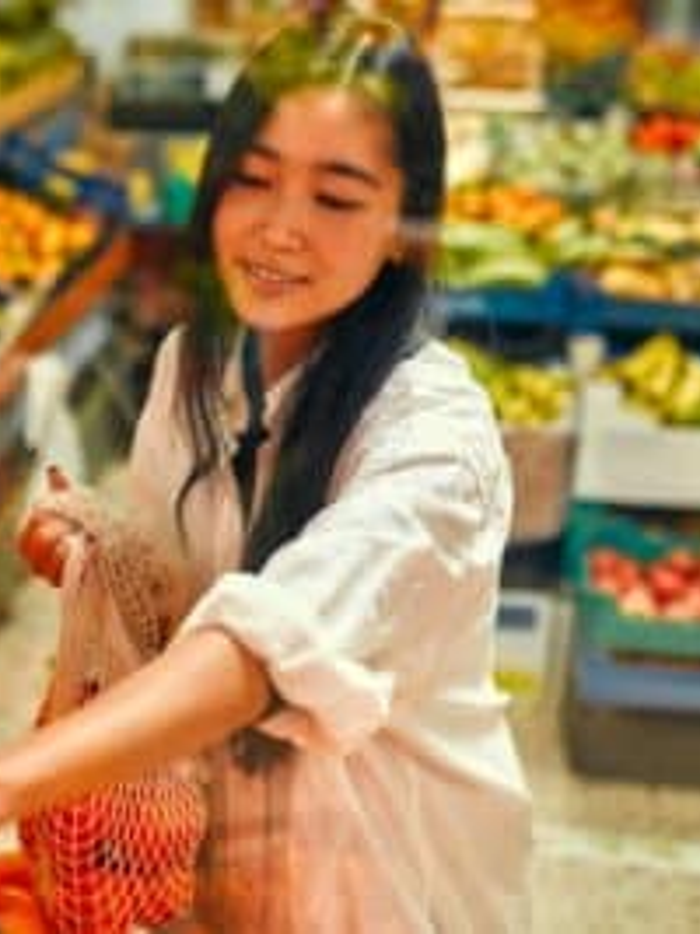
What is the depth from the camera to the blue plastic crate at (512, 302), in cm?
462.9
